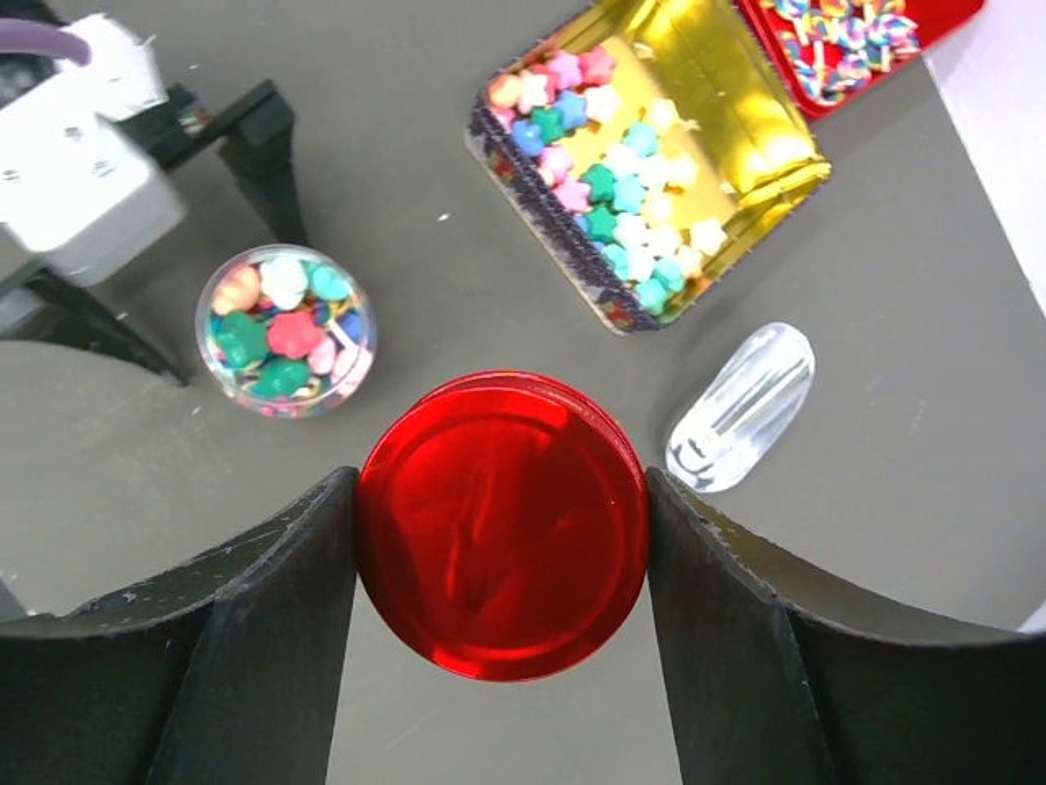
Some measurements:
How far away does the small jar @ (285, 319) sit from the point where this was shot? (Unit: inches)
Close to 11.0 inches.

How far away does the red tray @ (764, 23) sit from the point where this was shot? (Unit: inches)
Close to 15.8 inches.

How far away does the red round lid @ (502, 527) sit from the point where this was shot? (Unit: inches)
Close to 5.1 inches.

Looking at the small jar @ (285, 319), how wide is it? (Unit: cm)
Just about 7.3 centimetres.

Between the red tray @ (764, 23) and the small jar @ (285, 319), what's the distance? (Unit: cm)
About 34.9 centimetres, straight-line.

